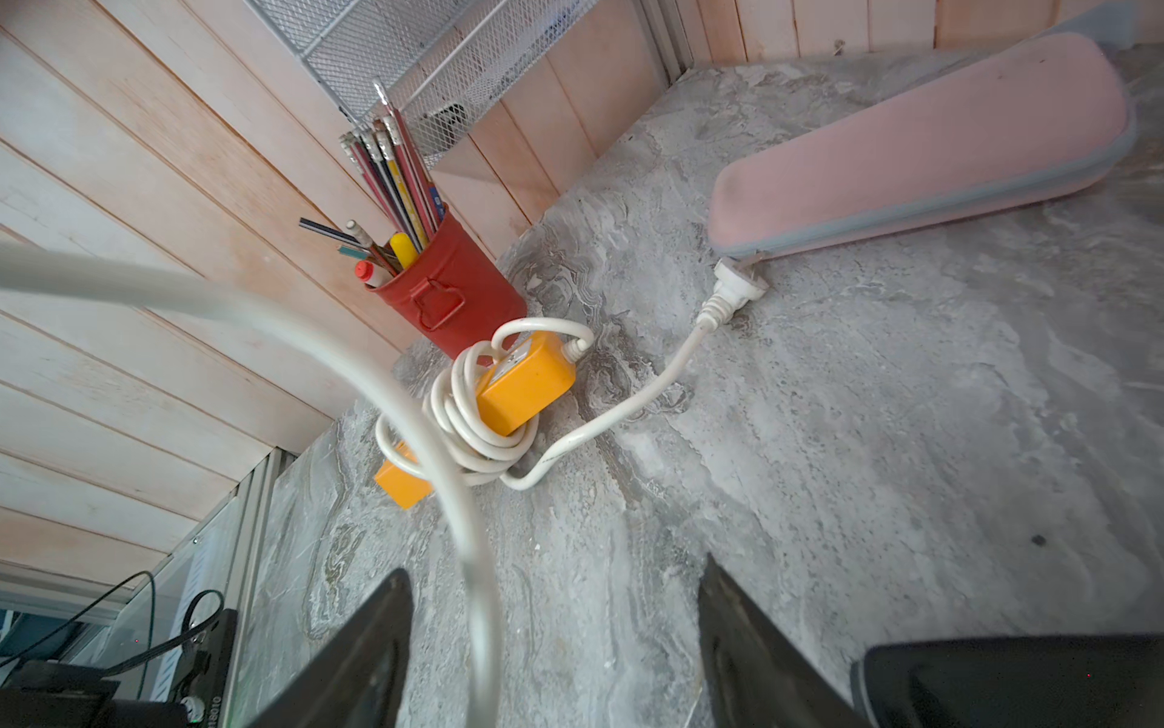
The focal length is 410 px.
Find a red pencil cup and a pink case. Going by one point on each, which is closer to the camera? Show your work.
Red pencil cup: pixel (454, 296), depth ~ 33.7 cm
Pink case: pixel (1020, 127), depth ~ 18.3 cm
Depths: 18.3 < 33.7
Answer: pink case
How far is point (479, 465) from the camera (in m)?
0.254
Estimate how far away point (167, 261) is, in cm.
43.6
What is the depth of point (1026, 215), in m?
0.193
